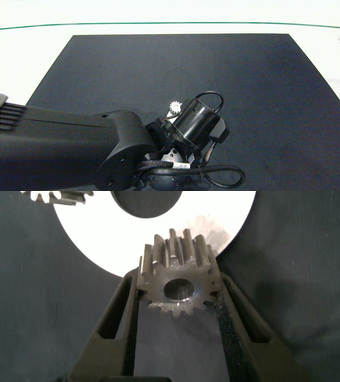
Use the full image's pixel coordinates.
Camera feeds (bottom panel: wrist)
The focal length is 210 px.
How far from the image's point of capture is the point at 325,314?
0.160 m

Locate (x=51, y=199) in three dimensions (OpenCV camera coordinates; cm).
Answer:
(-6.6, -4.8, 11.2)

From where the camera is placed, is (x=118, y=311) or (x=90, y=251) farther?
(x=90, y=251)

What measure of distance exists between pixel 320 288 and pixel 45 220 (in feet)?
0.691

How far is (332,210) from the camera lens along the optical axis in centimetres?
14.0

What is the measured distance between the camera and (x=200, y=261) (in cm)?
10.1

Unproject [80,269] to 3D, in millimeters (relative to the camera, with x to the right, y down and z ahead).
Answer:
(-72, -14, 167)

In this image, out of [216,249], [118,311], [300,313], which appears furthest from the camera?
[300,313]

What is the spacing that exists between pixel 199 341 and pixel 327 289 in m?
0.099

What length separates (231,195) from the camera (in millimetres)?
132

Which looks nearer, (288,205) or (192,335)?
(288,205)

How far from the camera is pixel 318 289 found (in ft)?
0.510

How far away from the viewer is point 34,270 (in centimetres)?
17.2

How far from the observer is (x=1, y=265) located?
17.3cm

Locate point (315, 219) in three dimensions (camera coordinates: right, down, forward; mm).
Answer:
(95, -44, 142)

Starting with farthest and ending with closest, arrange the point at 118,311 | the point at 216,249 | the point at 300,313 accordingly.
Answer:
1. the point at 300,313
2. the point at 216,249
3. the point at 118,311

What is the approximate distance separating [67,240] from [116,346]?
123mm

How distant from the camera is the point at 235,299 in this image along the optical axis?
101 millimetres

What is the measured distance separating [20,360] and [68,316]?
7.9cm

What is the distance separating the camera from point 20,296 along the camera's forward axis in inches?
7.09

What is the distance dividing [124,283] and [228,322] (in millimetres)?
52
